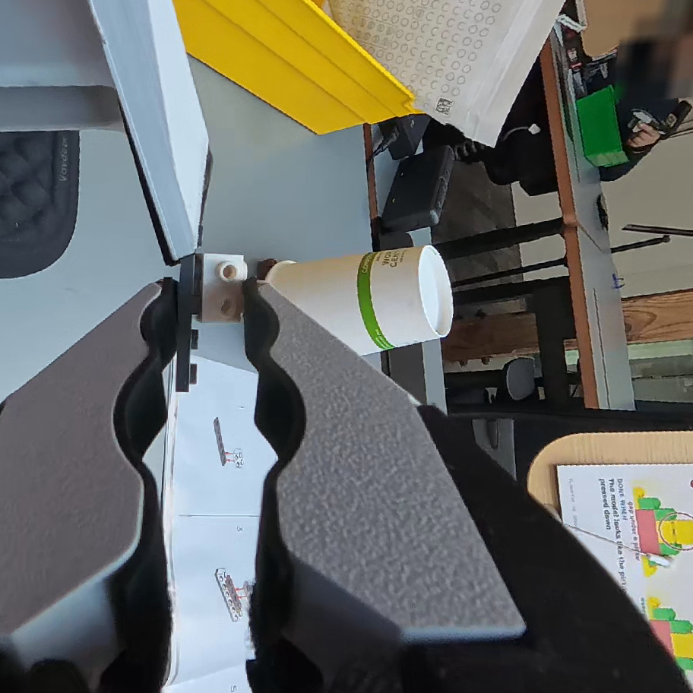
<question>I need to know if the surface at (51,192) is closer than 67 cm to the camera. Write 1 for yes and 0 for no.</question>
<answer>1</answer>
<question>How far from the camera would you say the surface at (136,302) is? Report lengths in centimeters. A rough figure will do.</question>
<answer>about 12 cm</answer>
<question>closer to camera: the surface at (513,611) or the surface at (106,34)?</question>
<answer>the surface at (513,611)</answer>
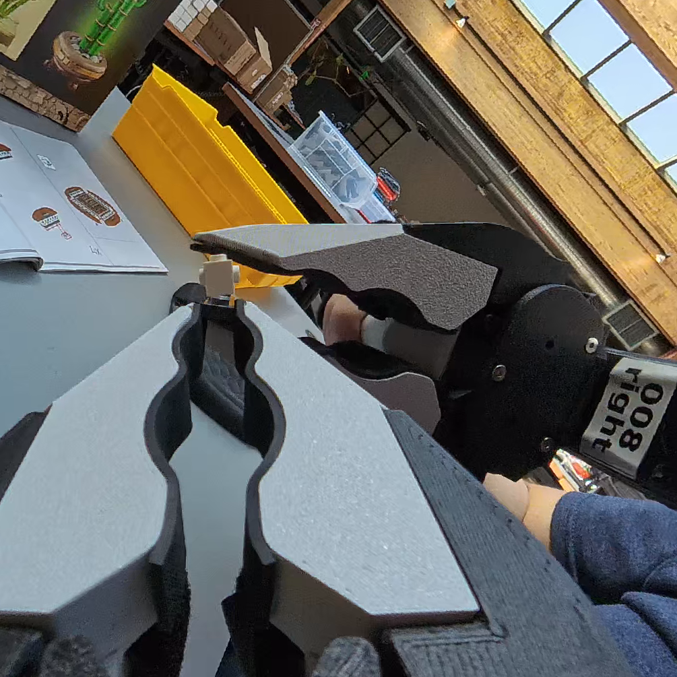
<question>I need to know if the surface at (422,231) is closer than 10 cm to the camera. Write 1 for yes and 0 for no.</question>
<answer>0</answer>
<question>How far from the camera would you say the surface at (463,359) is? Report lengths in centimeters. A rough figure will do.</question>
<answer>about 21 cm</answer>
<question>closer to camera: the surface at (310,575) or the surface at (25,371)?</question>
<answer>the surface at (310,575)</answer>
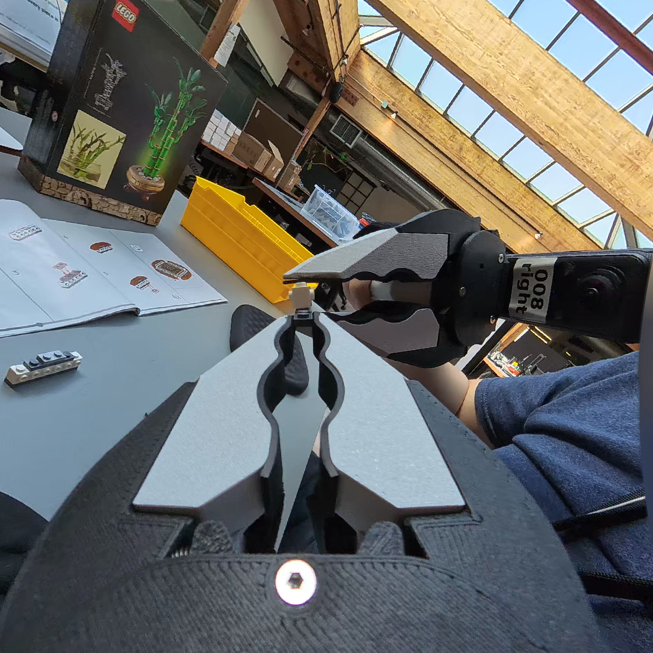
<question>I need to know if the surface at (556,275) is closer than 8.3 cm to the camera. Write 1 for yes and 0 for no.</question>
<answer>0</answer>
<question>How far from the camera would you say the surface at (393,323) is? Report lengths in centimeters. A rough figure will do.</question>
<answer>about 19 cm</answer>
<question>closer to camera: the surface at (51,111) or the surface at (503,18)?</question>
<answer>the surface at (51,111)</answer>
